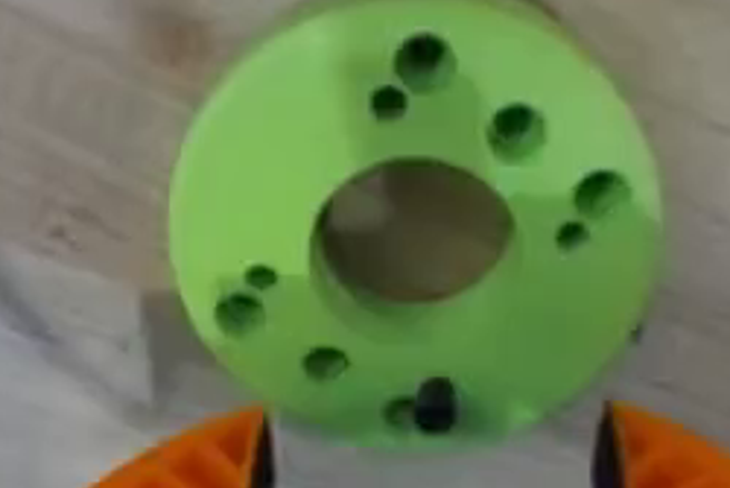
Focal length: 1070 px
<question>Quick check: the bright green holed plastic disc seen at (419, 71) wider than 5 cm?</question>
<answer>yes</answer>
